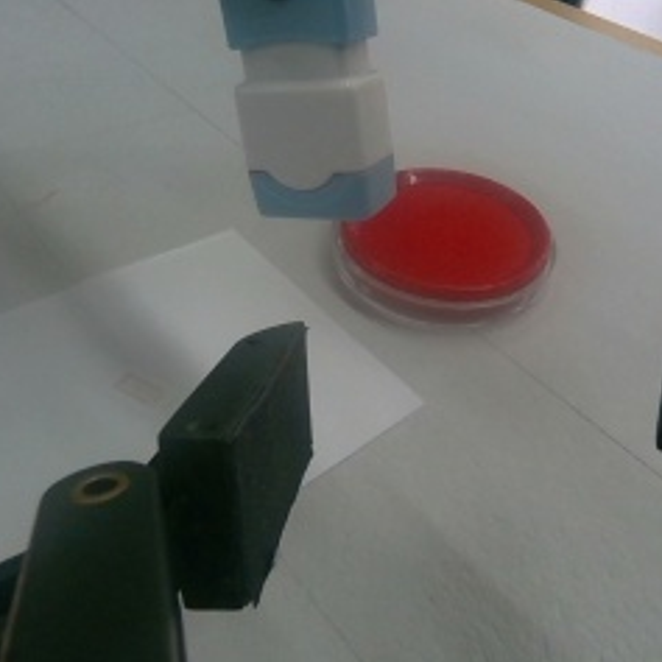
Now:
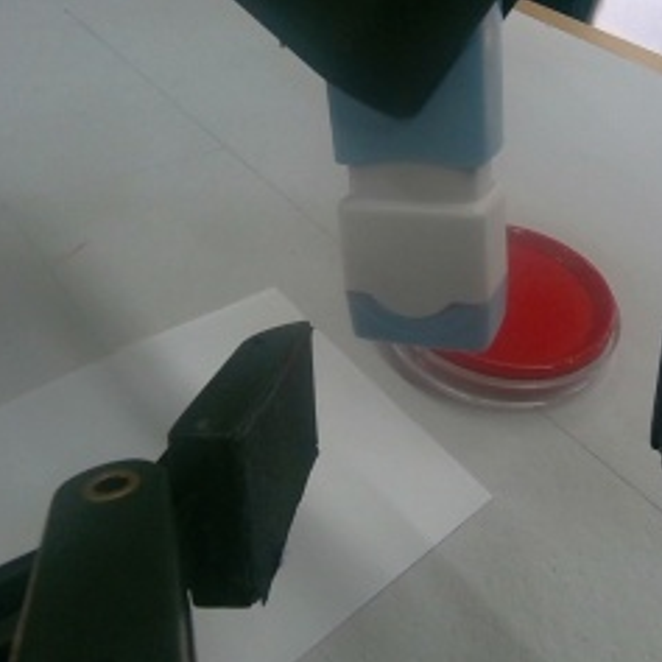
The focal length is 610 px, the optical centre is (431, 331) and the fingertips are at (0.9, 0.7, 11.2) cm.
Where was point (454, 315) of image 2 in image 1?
[338, 184]
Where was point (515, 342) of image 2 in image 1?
[450, 266]
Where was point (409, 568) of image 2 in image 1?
[343, 459]
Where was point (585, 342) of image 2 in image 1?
[520, 267]
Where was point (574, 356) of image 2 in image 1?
[508, 279]
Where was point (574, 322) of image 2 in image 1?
[509, 249]
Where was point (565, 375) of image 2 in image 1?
[499, 297]
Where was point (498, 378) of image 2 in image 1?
[435, 300]
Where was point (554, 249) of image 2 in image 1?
[497, 190]
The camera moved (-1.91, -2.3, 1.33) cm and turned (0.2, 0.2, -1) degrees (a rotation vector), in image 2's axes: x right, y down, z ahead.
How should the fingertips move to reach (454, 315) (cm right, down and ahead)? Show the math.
Same point in image 1: (338, 184)
Lens distortion: small
Corrected for the turn = (338, 184) rotated by (-0.2, -0.2, 1) degrees = (338, 185)
Parallax in y = 185 − 315 = -130 px
Pixels from centre = 185 − 331 = -146 px
Depth = (focal length × move down − pixels from centre × move ahead) / parallax = (610 × (-2.3) − (-146) × 1.33) / (-130) = (-1403 − (-194.18)) / (-130) = -1208.82 / (-130) = 9.3 cm
Right of the camera = (x − centre x) × depth / focal length = (454 − 431) × 9.3 / 610 = 0.4 cm
Down from the camera = (y − centre y) × depth / focal length = (315 − 331) × 9.3 / 610 = -0.2 cm
From the fingertips = (right, down, depth) − fingertips = (0.4, -0.2, 9.3) − (0.9, 0.7, 11.2) = (-0.5, -0.9, -1.9) cm
Between the fingers? maybe
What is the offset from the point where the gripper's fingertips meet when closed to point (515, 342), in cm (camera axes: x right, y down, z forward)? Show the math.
Same point in image 1: (450, 266)
Lens distortion: small
Corrected for the turn = (450, 266) rotated by (-0.2, -0.2, 1) degrees = (449, 268)
Parallax in y = 268 − 342 = -74 px
Pixels from centre = 268 − 331 = -63 px
Depth = (focal length × move down − pixels from centre × move ahead) / parallax = (610 × (-2.3) − (-63) × 1.33) / (-74) = (-1403 − (-83.79)) / (-74) = -1319.21 / (-74) = 17.8 cm
Right of the camera = (x − centre x) × depth / focal length = (515 − 431) × 17.8 / 610 = 2.5 cm
Down from the camera = (y − centre y) × depth / focal length = (342 − 331) × 17.8 / 610 = 0.3 cm
From the fingertips = (right, down, depth) − fingertips = (2.5, 0.3, 17.8) − (0.9, 0.7, 11.2) = (1.6, -0.4, 6.6) cm
Between the fingers? no
